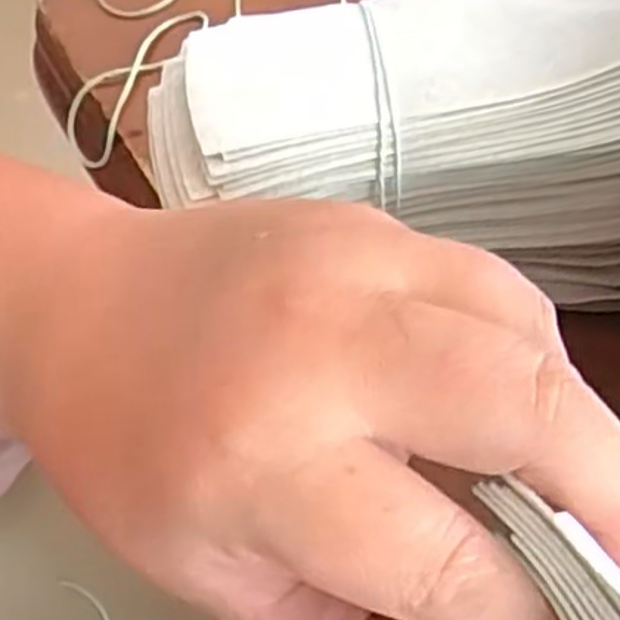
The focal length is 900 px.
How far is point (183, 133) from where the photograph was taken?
0.251m

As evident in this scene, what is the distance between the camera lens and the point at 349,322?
0.500 feet

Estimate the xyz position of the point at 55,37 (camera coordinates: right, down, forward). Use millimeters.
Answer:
(-112, -119, 388)

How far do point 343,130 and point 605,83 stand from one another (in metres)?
0.070

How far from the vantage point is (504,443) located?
0.494ft

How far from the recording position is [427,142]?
9.66 inches

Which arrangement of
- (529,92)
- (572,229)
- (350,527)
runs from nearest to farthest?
(350,527), (529,92), (572,229)

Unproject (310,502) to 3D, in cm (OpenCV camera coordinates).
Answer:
(0.0, 3.1, 14.6)

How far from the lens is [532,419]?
14.8cm

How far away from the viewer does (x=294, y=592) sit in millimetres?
180

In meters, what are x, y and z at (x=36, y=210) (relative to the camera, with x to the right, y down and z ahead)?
(-0.064, -0.023, 0.209)

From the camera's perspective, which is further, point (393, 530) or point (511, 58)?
point (511, 58)

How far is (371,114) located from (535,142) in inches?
1.80

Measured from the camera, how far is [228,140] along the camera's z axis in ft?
0.789

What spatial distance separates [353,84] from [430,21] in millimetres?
31

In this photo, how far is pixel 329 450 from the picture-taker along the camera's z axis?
0.147 m

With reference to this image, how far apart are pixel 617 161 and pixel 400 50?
0.234 ft

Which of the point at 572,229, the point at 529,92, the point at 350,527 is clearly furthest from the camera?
the point at 572,229

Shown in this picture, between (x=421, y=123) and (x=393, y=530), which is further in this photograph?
(x=421, y=123)

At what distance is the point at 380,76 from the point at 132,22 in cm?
18.5

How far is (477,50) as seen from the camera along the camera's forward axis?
243 mm

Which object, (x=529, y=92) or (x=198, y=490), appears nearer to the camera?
(x=198, y=490)

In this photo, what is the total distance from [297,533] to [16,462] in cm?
58.9
